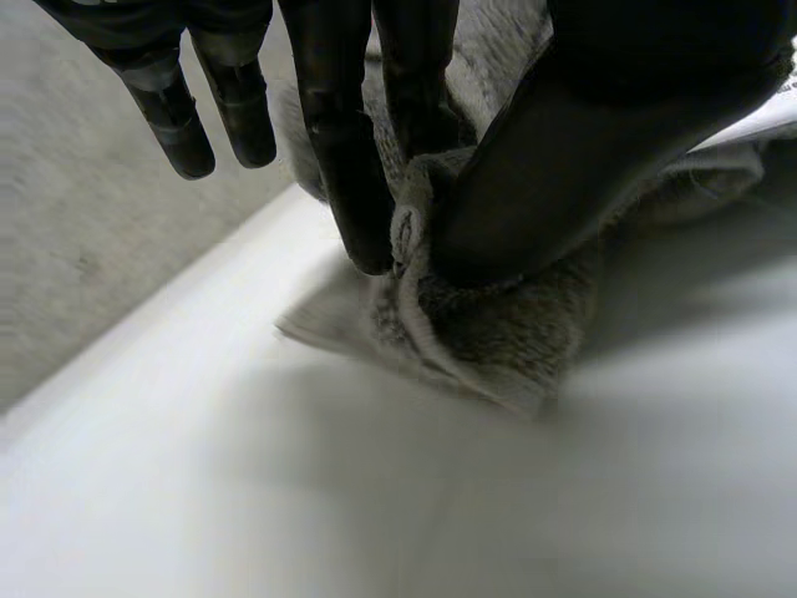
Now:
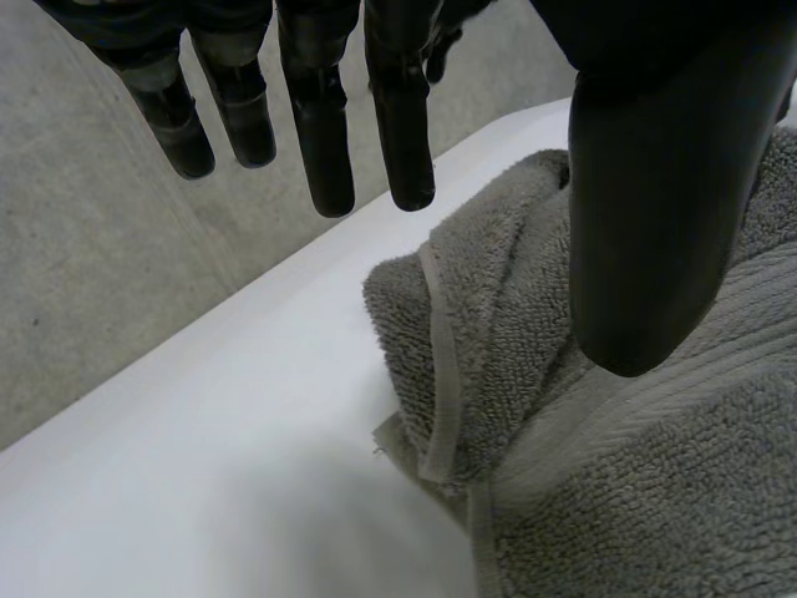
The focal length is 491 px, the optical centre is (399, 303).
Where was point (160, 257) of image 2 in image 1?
out of view
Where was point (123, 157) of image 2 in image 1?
out of view
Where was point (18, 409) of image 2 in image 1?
out of view
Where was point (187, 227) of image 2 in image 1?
out of view
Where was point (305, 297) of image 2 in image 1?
[10, 467]
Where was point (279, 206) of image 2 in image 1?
[14, 316]
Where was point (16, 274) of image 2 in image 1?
out of view
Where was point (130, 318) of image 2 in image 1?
out of view
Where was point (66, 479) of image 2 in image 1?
out of view
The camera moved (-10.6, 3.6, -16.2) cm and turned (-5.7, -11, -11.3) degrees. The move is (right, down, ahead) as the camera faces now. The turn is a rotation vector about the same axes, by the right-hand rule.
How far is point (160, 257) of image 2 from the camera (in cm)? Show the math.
In image 1: out of view, so can't triangulate
Estimated depth ≈ 62.2 cm
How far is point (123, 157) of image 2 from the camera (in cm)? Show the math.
In image 1: out of view, so can't triangulate
Estimated depth ≈ 58.8 cm
